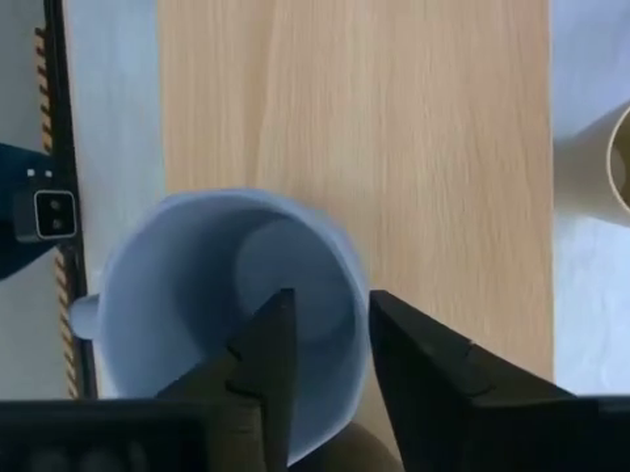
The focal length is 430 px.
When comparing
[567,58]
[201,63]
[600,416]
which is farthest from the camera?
[567,58]

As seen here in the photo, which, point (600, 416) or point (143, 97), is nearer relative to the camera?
point (600, 416)

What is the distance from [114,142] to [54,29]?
0.424 ft

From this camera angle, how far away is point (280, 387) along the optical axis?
0.068m

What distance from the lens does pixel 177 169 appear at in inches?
9.17

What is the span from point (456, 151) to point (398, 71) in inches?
1.90

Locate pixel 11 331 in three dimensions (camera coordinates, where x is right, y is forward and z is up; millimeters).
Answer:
(-1023, 1392, -321)

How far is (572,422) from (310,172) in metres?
0.189

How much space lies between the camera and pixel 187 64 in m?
0.229

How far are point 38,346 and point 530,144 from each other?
5.252 feet

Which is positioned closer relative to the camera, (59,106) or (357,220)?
(357,220)

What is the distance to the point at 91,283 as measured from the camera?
0.418 m

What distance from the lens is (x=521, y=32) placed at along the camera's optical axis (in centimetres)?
19.7

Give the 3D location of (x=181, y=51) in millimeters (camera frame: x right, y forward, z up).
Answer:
(-72, 229, 100)

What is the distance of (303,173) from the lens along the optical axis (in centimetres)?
22.2

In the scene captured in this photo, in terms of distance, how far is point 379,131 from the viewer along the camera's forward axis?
0.703 ft

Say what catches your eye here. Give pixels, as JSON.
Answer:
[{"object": "handle", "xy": [83, 315]}, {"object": "lavender-grey mug", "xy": [188, 277]}]

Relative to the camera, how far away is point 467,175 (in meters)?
0.209
